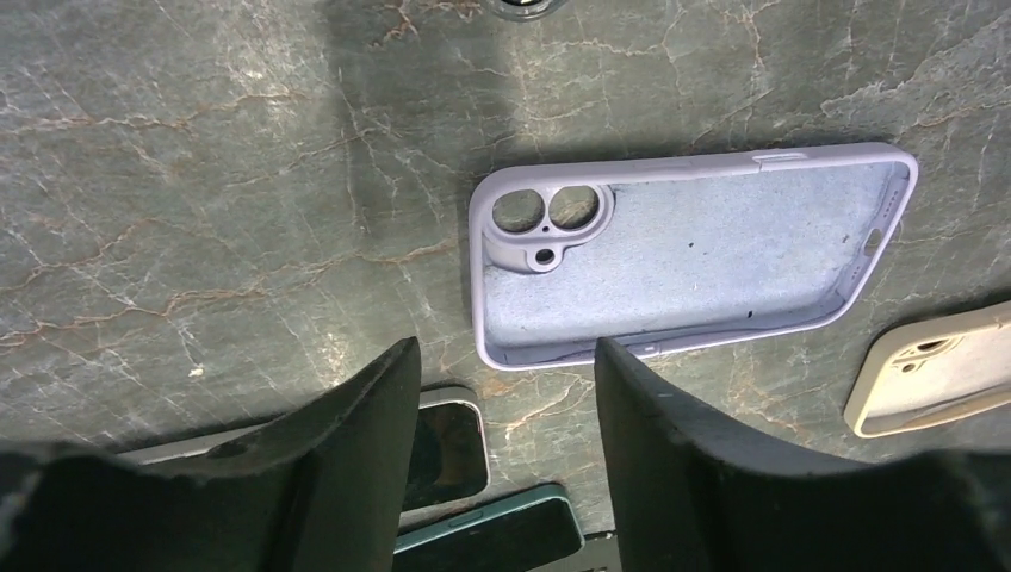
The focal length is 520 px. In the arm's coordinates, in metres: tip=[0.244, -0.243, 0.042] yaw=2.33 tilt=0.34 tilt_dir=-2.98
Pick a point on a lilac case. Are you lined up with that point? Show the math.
Lilac case: at (725, 250)
Where the gripper would land: (489, 291)
Offset right in the image: about 0.086 m
Offset up in the image: about 0.005 m
Image right, in the arm's axes = (cos(yaw), sin(yaw)) = (cos(2.33), sin(2.33)) = (-0.688, 0.725)
Image up, in the arm's axes = (-sin(yaw), cos(yaw)) = (-0.725, -0.688)
Move = offset right * image right + offset up * image up = 0.086 * (-0.688, 0.725) + 0.005 * (-0.725, -0.688) = (-0.063, 0.059) m
Target = tip + move = (0.244, -0.243) + (-0.063, 0.059) = (0.181, -0.184) m
Length of the move = sqrt((-0.063)^2 + 0.059^2) = 0.086 m
Lined up (within 0.02 m)? 0.086 >= 0.02, so no
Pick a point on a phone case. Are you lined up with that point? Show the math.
Phone case: at (935, 372)
Where the gripper would land: (489, 291)
Offset right in the image: about 0.226 m
Offset up in the image: about -0.085 m
Image right, in the arm's axes = (cos(yaw), sin(yaw)) = (cos(2.33), sin(2.33)) = (-0.688, 0.725)
Image up, in the arm's axes = (-sin(yaw), cos(yaw)) = (-0.725, -0.688)
Move = offset right * image right + offset up * image up = 0.226 * (-0.688, 0.725) + (-0.085) * (-0.725, -0.688) = (-0.094, 0.222) m
Target = tip + move = (0.244, -0.243) + (-0.094, 0.222) = (0.150, -0.021) m
Length of the move = sqrt((-0.094)^2 + 0.222^2) = 0.241 m
Lined up (within 0.02 m)? 0.241 >= 0.02, so no
